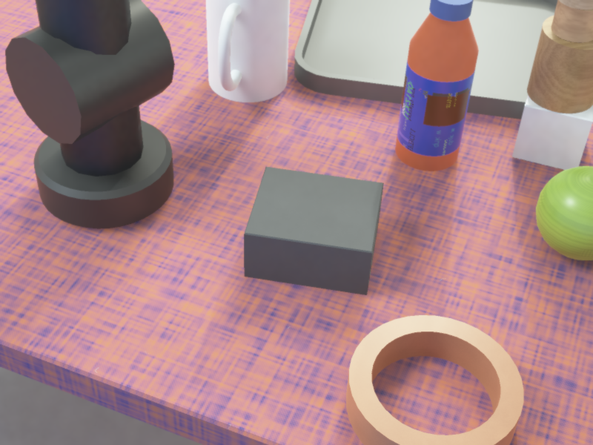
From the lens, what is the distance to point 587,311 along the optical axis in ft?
1.992

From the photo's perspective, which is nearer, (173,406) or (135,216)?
(173,406)

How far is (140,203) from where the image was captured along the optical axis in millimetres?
643

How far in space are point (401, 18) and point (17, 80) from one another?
41.9 cm

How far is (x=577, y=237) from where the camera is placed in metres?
0.608

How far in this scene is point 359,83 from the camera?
774mm

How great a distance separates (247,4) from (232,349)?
0.289m

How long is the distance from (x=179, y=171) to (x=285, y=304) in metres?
0.161

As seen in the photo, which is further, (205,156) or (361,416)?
(205,156)

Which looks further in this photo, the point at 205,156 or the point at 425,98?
the point at 205,156

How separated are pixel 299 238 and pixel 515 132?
0.262 metres

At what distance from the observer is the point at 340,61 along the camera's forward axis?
2.695 feet

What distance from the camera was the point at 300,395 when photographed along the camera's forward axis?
1.795 feet

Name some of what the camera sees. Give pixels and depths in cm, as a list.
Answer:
- cylinder (561, 73): 66.7 cm

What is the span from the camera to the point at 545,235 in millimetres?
630

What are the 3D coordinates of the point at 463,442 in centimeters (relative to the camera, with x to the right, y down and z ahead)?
(9.3, 12.2, 49.8)

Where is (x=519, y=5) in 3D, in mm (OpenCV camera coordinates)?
(227, -220, 912)

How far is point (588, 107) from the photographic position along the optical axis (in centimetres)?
69.1
